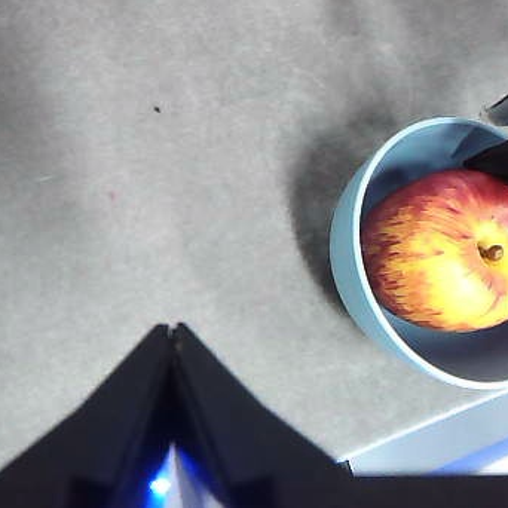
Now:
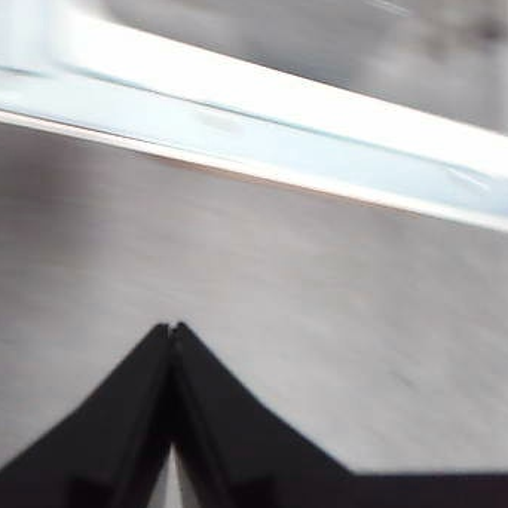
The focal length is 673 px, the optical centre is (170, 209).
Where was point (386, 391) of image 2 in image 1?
[138, 123]
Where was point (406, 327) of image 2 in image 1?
[145, 63]
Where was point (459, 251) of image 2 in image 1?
out of view
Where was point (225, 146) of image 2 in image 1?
out of view
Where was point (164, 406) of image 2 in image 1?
on the gripper
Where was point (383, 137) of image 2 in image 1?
out of view
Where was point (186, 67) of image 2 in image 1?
out of view
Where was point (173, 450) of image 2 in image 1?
on the gripper
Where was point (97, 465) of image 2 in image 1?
on the gripper
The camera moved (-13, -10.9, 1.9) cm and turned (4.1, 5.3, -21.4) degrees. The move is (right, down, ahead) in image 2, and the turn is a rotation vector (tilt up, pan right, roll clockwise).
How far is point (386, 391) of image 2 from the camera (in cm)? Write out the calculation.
In image 1: (138, 123)
Lens distortion: small
Corrected for the turn = (138, 123) rotated by (-4.1, -5.3, 21.4) degrees = (102, 153)
Shift in x = 102 - 386 = -284 px
Pixels from centre = 102 - 170 = -68 px
Depth = (focal length * move right - pixels from centre * move ahead) / shift = (673 * (-13) - (-68) * 1.9) / (-284) = (-8749 - (-129.2)) / (-284) = -8619.8 / (-284) = 30.4 cm
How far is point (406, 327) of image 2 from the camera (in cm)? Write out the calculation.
In image 1: (145, 63)
Lens distortion: small
Corrected for the turn = (145, 63) rotated by (-4.1, -5.3, 21.4) degrees = (130, 101)
Shift in x = 130 - 406 = -276 px
Pixels from centre = 130 - 170 = -40 px
Depth = (focal length * move right - pixels from centre * move ahead) / shift = (673 * (-13) - (-40) * 1.9) / (-276) = (-8749 - (-76)) / (-276) = -8673 / (-276) = 31.4 cm
